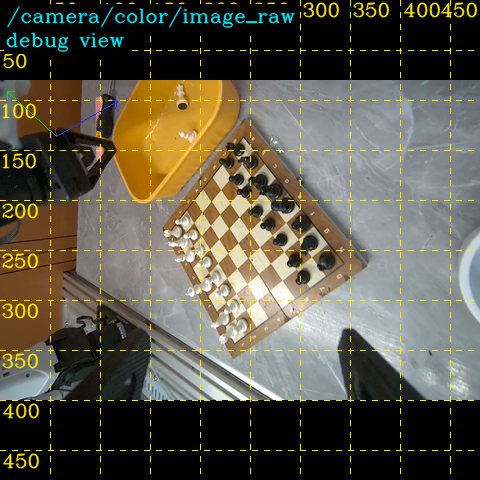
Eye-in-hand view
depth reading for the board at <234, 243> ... 35 cm
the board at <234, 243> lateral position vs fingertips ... left 1 cm
